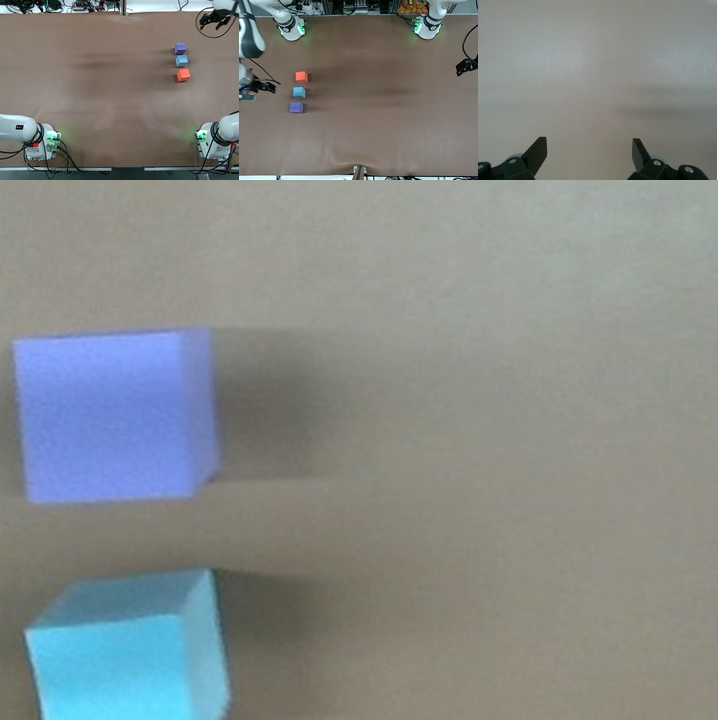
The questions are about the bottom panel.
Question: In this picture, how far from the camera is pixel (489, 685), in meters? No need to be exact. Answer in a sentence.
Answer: Pixel (489, 685) lies at roughly 0.43 m from the camera.

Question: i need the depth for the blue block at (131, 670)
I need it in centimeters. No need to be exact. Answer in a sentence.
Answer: From the viewpoint of this photo, the blue block at (131, 670) is 37 cm away.

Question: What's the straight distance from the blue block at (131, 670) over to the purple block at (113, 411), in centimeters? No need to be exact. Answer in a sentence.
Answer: The distance from the blue block at (131, 670) to the purple block at (113, 411) is 10 cm.

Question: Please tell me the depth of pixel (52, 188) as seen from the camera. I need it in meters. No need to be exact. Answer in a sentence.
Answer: The z-distance from the camera to pixel (52, 188) is 0.40 m.

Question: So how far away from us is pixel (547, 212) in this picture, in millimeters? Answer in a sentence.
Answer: Pixel (547, 212) has a depth from the camera of 394 mm.

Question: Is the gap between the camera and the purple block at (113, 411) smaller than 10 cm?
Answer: No

